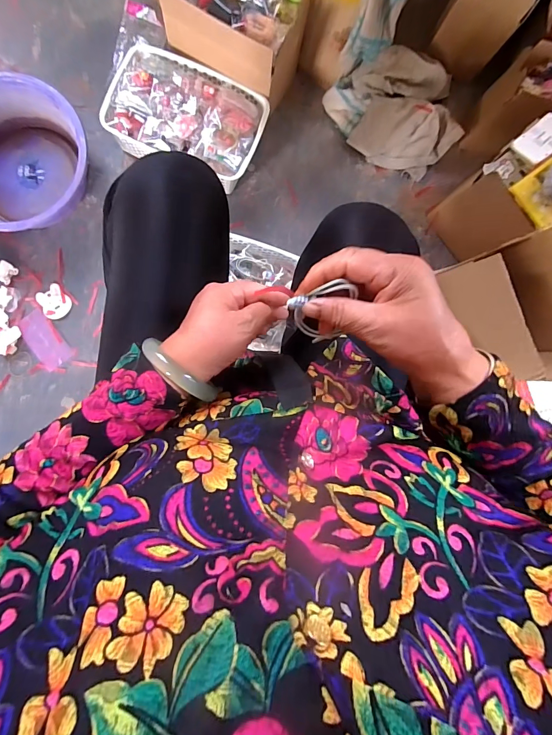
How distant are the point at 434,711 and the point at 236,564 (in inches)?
3.40

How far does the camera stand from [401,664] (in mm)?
155

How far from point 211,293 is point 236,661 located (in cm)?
23.7

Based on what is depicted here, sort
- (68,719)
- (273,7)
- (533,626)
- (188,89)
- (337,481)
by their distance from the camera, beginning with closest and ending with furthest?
(68,719)
(533,626)
(337,481)
(273,7)
(188,89)

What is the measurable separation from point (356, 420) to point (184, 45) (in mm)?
797

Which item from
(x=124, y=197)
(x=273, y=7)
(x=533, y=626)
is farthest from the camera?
(x=273, y=7)

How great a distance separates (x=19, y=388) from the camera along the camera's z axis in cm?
73.9

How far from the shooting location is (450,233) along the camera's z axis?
0.82 meters

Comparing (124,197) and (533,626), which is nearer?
(533,626)

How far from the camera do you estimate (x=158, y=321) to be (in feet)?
1.21

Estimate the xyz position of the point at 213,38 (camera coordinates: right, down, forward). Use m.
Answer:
(-0.116, -0.592, 0.608)

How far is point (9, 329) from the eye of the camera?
2.366ft

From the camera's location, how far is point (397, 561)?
7.64 inches

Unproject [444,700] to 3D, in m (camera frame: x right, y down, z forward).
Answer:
(0.057, 0.116, 0.147)

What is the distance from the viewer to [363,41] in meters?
0.65

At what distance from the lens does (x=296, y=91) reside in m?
0.80

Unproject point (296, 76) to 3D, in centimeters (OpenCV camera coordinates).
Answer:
(3.9, -66.4, 79.3)

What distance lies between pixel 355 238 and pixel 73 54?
817 mm

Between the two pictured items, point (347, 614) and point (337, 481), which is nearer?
point (347, 614)

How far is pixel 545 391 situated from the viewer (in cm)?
73.1

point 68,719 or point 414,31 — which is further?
point 414,31

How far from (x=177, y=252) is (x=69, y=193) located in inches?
17.79
